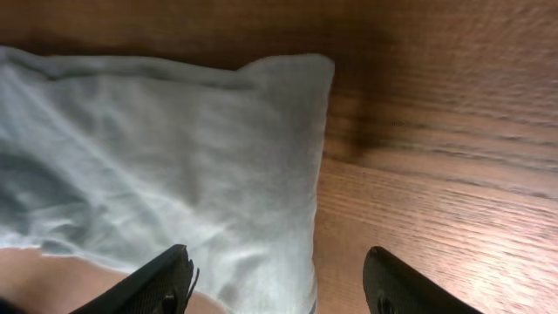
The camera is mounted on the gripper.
What is the projected distance from the fingertips to the fabric @ (163, 182) along the approach direction, in inches? Answer: about 2.2 inches
The fabric @ (163, 182), relative to the gripper: left side or right side? Answer: left
